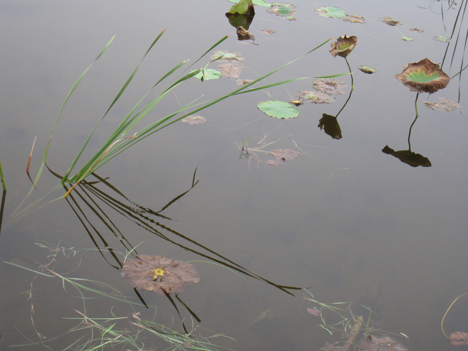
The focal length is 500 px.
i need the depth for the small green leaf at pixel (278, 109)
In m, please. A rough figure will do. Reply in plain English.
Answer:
The small green leaf at pixel (278, 109) is at a depth of 2.2 m.
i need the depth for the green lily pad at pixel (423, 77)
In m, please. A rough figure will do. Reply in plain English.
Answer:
The green lily pad at pixel (423, 77) is at a depth of 2.2 m.
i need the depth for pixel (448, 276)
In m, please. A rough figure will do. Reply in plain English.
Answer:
Pixel (448, 276) is at a depth of 1.6 m.
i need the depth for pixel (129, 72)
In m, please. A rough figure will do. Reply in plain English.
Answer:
Pixel (129, 72) is at a depth of 2.3 m.
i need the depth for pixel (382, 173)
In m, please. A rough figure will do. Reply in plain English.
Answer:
Pixel (382, 173) is at a depth of 2.0 m.
